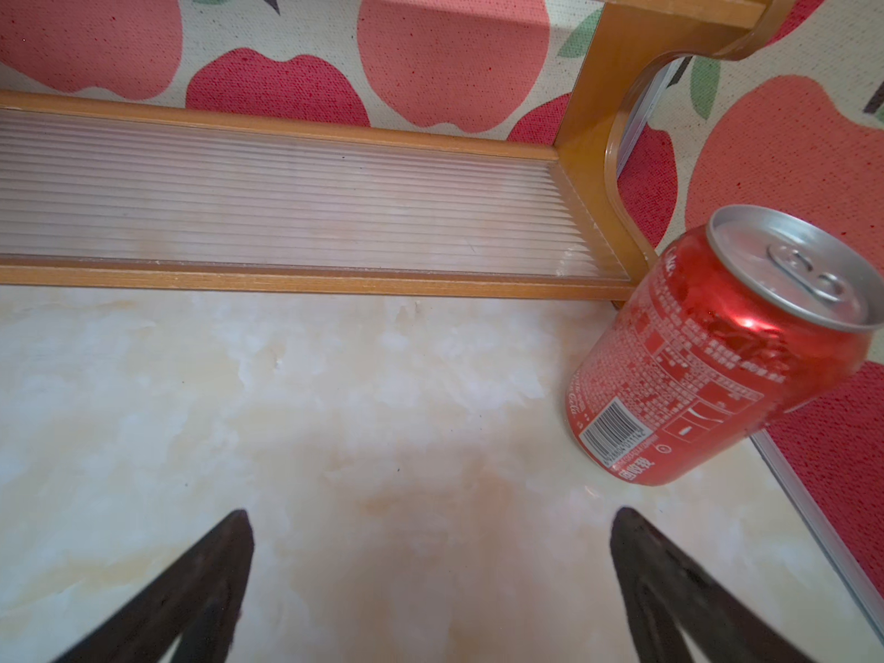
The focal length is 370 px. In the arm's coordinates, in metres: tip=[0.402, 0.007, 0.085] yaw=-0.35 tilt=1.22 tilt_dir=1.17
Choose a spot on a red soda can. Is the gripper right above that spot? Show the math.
Red soda can: pixel (752, 316)
Spot straight below the gripper: (401, 593)
Offset right in the image ≈ 0.097 m
Offset up in the image ≈ 0.055 m
Image right, in the arm's axes = (cos(yaw), sin(yaw)) = (cos(-0.35), sin(-0.35)) = (0.939, -0.343)
Image up, in the arm's axes = (-sin(yaw), cos(yaw)) = (0.343, 0.939)
Move = offset right · image right + offset up · image up = 0.097 · (0.939, -0.343) + 0.055 · (0.343, 0.939) = (0.110, 0.018) m
New position = tip + move = (0.402, 0.007) + (0.110, 0.018) = (0.512, 0.025) m
Distance to move = √(0.110² + 0.018²) = 0.111 m
Lined up (within 0.02 m)? 0.111 ≥ 0.02, so no
